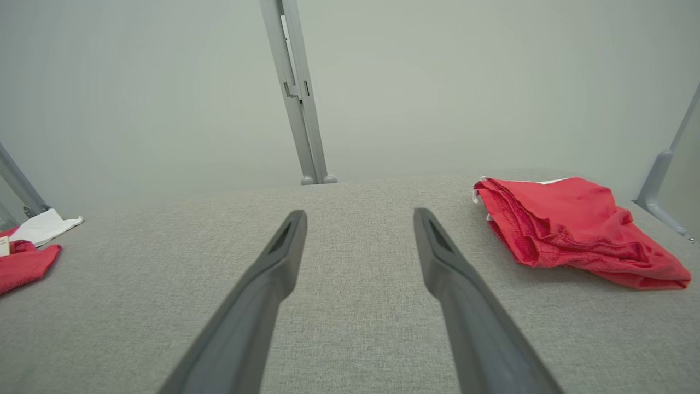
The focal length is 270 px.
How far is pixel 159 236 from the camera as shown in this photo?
38.7 centimetres

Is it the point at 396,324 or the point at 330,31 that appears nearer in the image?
the point at 396,324

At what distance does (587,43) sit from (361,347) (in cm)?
77.6

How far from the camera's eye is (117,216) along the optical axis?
1.530ft

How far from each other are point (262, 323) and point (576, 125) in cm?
86.9

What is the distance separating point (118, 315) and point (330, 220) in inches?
9.92

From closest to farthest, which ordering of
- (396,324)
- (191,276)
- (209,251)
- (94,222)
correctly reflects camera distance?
(396,324), (191,276), (209,251), (94,222)

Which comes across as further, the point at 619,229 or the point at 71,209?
the point at 71,209

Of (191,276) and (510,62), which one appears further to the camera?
(510,62)

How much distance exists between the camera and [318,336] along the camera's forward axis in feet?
0.754

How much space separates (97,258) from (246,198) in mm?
216

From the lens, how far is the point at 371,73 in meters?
0.637

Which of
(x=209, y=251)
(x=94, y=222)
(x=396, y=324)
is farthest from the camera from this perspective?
(x=94, y=222)

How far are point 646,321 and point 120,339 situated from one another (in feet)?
1.525

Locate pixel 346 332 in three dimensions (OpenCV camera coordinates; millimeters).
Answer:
(-2, 116, 229)

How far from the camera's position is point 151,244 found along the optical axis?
370mm

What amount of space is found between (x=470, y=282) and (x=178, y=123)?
0.879 metres

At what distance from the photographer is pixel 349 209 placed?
38.9cm

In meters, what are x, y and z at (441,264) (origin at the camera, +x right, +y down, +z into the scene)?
(0.028, 0.021, 0.084)

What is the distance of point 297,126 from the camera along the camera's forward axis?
0.731 meters

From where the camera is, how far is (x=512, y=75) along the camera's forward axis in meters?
0.615

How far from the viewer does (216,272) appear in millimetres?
306

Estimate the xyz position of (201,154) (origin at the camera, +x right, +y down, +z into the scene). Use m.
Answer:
(-0.440, -0.125, 0.797)
